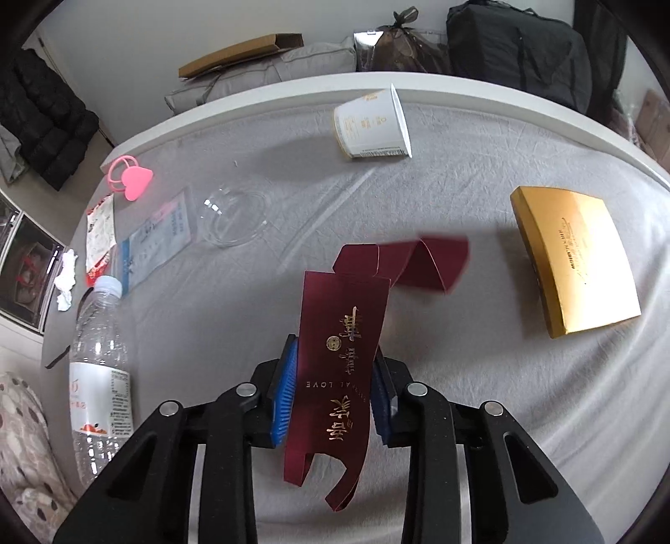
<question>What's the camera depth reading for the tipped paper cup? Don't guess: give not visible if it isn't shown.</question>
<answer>17.8 cm</answer>
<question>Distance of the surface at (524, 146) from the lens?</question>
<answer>19.7 cm</answer>
